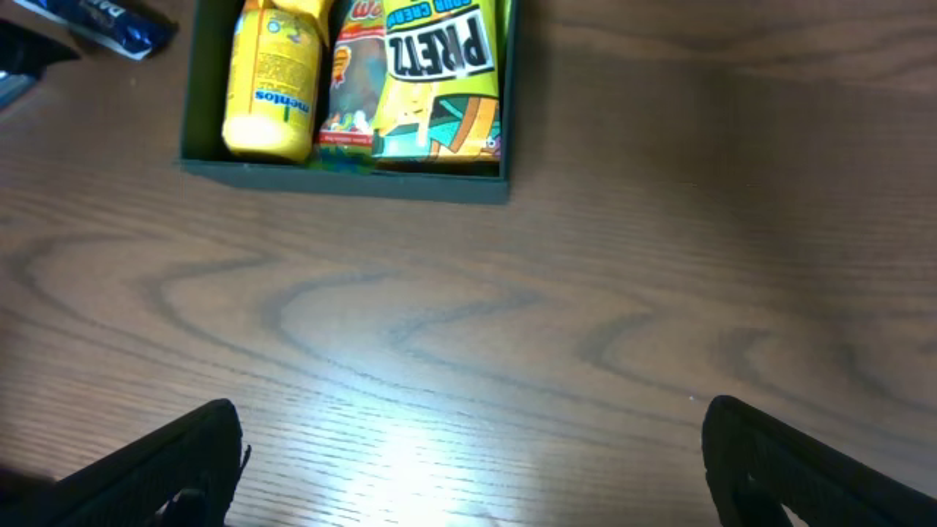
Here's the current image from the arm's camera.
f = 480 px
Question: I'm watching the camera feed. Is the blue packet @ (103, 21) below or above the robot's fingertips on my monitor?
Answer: Above.

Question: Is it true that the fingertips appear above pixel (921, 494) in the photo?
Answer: Yes.

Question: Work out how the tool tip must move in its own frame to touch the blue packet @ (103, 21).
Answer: 269 millimetres to the left, then 88 millimetres up, then 316 millimetres forward.

